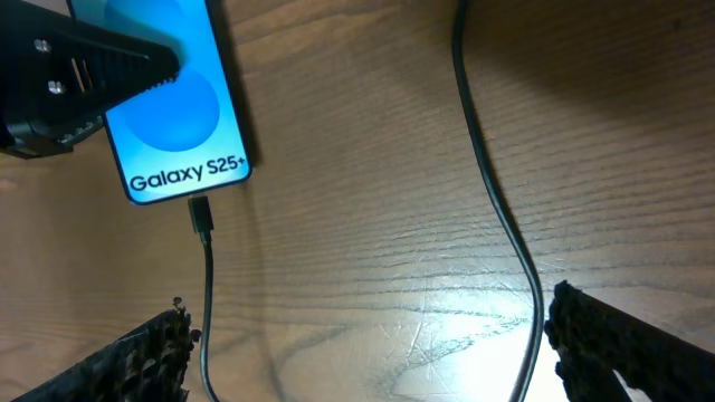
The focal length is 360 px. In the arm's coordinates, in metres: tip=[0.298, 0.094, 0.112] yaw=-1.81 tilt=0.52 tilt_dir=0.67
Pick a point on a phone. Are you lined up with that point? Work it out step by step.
Phone: at (174, 130)
Going straight down, the gripper lands at: (444, 238)
Error right in the image ≈ -0.158 m
Error up in the image ≈ 0.061 m
Image right, in the arm's axes = (cos(yaw), sin(yaw)) = (cos(-1.81), sin(-1.81)) = (-0.237, -0.972)
Image up, in the arm's axes = (-sin(yaw), cos(yaw)) = (0.972, -0.237)
Move = error right * image right + error up * image up = -0.158 * (-0.237, -0.972) + 0.061 * (0.972, -0.237) = (0.097, 0.139) m
Goal = tip + move = (0.298, 0.094) + (0.097, 0.139) = (0.395, 0.233) m
Distance to move = sqrt(0.097^2 + 0.139^2) = 0.169 m
Lined up (within 0.02 m)? 0.169 >= 0.02, so no
